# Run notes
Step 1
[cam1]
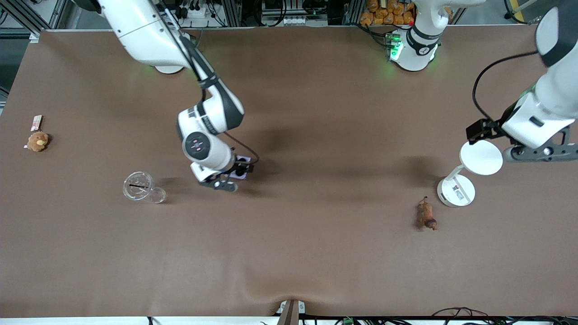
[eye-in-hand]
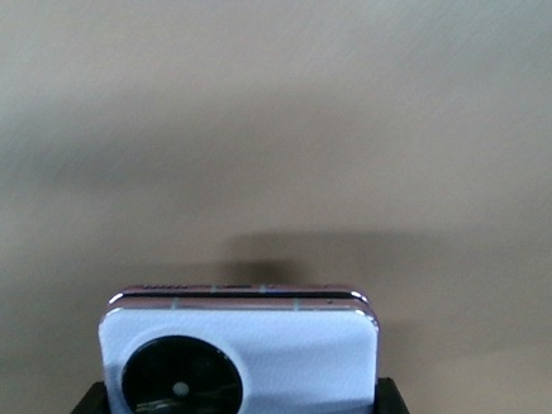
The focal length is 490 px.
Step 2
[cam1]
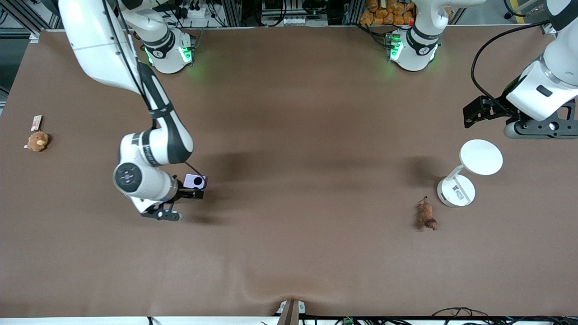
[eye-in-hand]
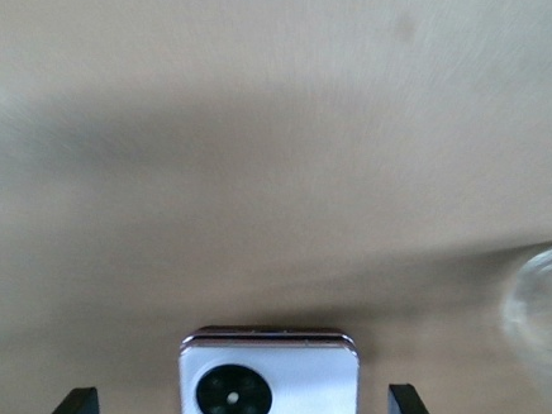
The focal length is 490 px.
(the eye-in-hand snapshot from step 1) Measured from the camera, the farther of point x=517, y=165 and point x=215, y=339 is point x=517, y=165.
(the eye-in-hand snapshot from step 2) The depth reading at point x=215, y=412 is 20.7 centimetres.
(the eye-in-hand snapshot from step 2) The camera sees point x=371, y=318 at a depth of 21.2 centimetres.
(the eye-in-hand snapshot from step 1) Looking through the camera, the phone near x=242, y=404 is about 13.8 centimetres away.
